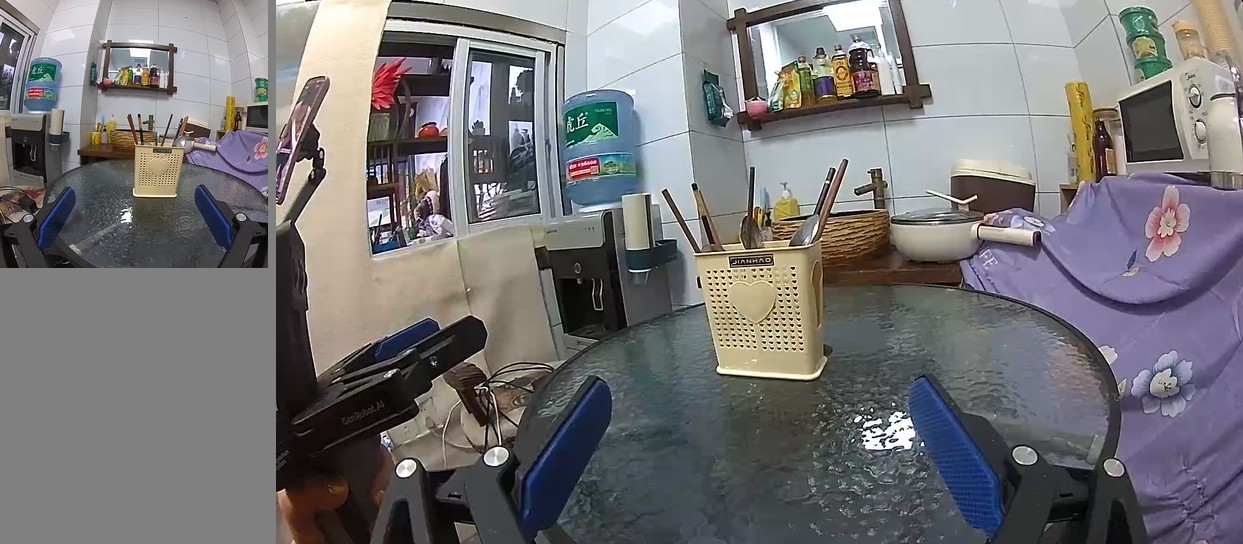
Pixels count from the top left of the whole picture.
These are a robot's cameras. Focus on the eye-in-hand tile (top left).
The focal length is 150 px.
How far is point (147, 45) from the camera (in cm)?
130.1
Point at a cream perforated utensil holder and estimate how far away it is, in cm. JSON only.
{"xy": [158, 170], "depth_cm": 41.0}
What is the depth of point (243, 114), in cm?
110.3
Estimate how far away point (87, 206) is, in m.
0.35
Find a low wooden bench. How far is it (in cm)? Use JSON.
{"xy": [99, 152], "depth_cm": 103.8}
